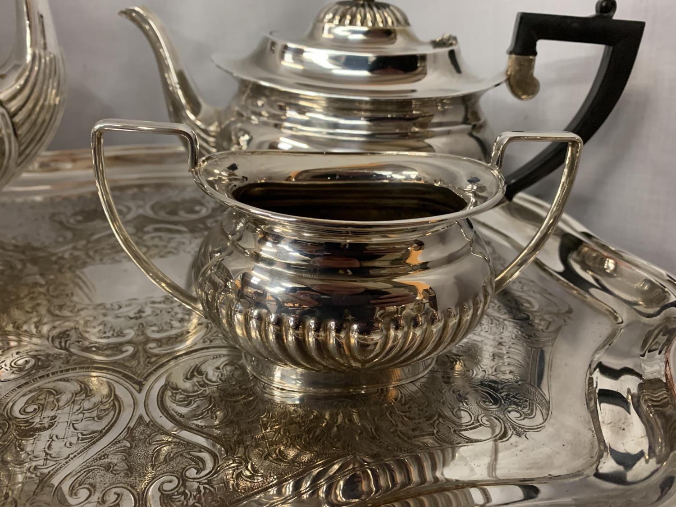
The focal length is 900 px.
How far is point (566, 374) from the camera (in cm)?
34.4
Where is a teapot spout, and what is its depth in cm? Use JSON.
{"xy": [175, 80], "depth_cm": 45.1}
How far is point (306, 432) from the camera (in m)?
0.308
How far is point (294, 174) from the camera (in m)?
0.343
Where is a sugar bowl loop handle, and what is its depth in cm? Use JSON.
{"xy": [113, 212], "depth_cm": 32.7}
